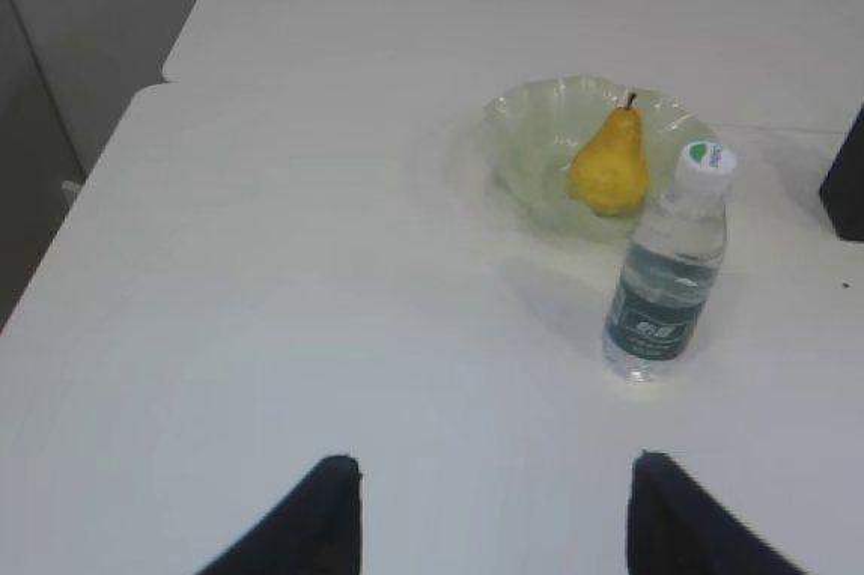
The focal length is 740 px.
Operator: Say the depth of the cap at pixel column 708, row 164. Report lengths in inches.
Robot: Around 16 in.
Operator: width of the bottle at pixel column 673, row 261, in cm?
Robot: Around 5 cm.
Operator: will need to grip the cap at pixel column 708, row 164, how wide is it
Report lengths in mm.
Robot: Around 29 mm.
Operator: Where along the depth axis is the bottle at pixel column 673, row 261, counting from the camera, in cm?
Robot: Around 44 cm.
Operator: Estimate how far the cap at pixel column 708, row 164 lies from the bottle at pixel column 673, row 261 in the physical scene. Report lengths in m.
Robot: Around 0.06 m.
